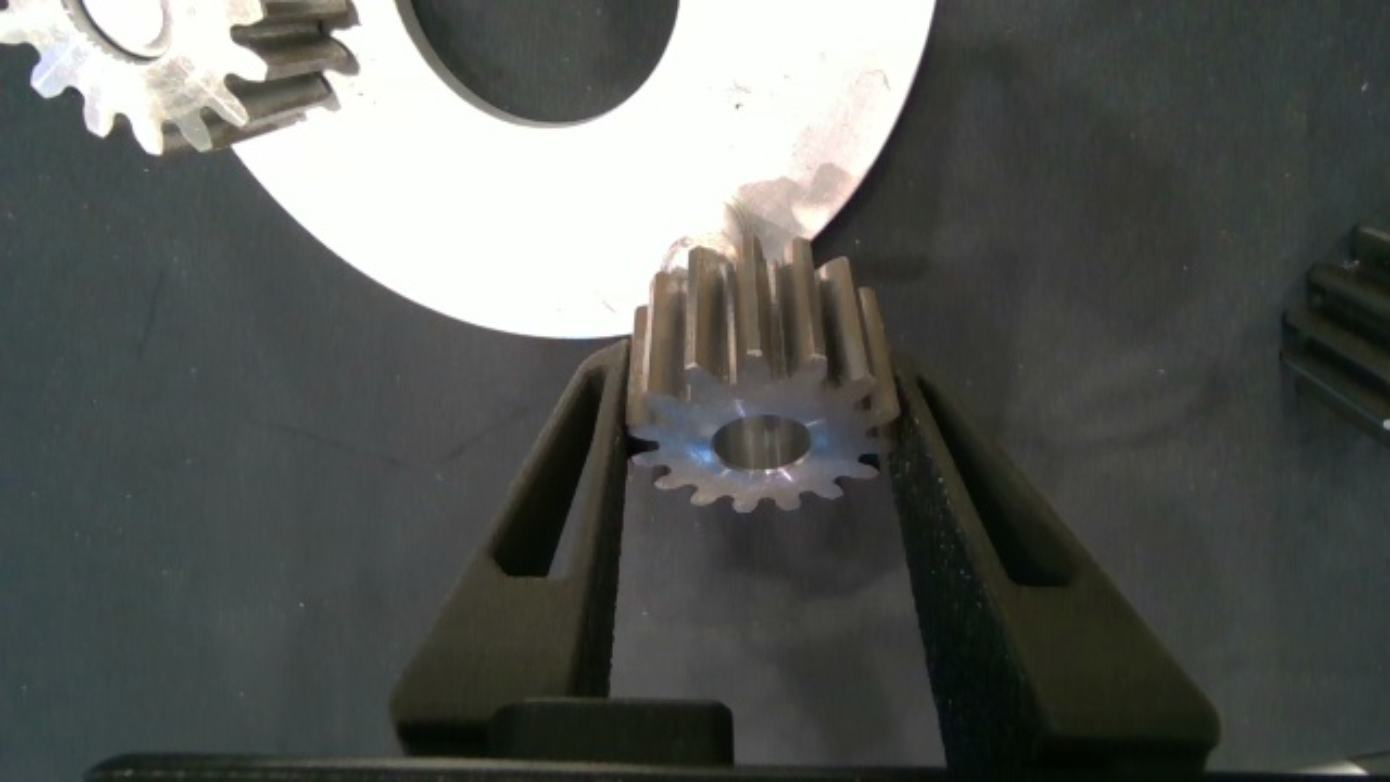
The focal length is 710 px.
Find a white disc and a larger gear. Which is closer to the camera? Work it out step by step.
White disc: at (513, 218), depth ≈ 14.3 cm
Larger gear: at (761, 376), depth ≈ 9.8 cm
Depths: 9.8 < 14.3
Closer to the camera: larger gear
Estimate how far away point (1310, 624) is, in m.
0.199
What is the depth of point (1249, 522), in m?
0.182
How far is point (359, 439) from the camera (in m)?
0.177
